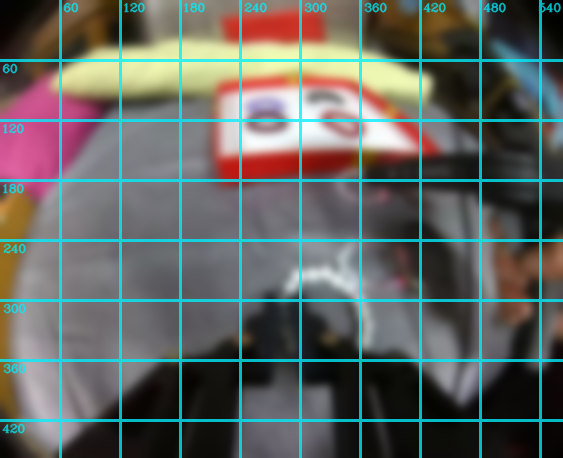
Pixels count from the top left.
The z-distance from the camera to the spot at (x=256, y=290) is 0.134 m.
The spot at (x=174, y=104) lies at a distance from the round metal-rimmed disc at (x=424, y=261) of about 0.443 m.
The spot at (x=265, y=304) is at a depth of 0.108 m.
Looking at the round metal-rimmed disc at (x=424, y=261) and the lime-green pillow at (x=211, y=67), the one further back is the lime-green pillow.
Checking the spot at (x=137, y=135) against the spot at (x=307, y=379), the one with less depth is the spot at (x=307, y=379).
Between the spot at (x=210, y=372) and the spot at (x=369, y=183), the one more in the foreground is the spot at (x=210, y=372).
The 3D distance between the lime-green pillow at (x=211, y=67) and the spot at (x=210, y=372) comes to 0.416 m.
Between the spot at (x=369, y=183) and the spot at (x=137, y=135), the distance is 0.329 m.
